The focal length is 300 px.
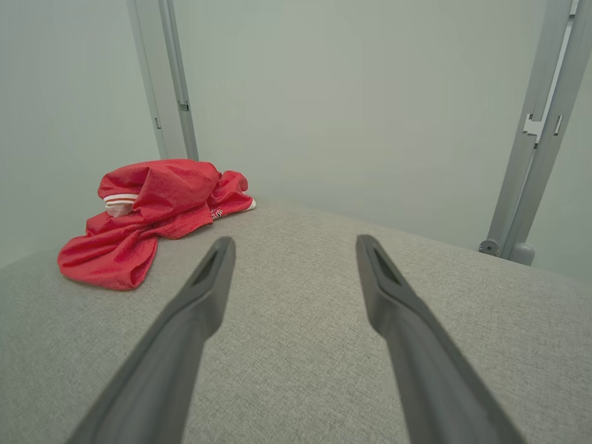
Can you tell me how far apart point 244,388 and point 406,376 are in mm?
194

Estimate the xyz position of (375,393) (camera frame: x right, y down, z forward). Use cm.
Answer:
(5.7, 12.4, 22.0)

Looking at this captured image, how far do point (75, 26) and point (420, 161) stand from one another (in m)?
0.925

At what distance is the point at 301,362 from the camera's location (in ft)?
0.801

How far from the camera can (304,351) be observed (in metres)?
0.255

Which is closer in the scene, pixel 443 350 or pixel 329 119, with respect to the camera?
pixel 443 350

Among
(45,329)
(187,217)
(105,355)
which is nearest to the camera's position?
(105,355)

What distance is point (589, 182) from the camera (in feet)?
1.787

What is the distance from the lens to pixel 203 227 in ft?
1.524

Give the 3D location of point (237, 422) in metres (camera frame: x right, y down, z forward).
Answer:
(-0.041, 0.140, 0.207)

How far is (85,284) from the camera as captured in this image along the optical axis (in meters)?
0.351

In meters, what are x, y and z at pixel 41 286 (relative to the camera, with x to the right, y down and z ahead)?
(-0.316, 0.080, 0.356)

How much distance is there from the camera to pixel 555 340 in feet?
0.847

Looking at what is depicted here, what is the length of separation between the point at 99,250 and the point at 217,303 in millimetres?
401

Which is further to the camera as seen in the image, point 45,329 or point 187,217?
point 187,217

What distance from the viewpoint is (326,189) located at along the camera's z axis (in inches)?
33.83

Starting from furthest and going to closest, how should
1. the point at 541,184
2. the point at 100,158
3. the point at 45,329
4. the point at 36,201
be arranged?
the point at 100,158
the point at 36,201
the point at 541,184
the point at 45,329

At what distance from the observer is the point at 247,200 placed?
1.721 ft

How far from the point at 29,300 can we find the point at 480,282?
514 millimetres

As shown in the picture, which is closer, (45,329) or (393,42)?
(45,329)

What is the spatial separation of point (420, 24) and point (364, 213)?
431mm

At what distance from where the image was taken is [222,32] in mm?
852

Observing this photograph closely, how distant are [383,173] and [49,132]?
33.86 inches
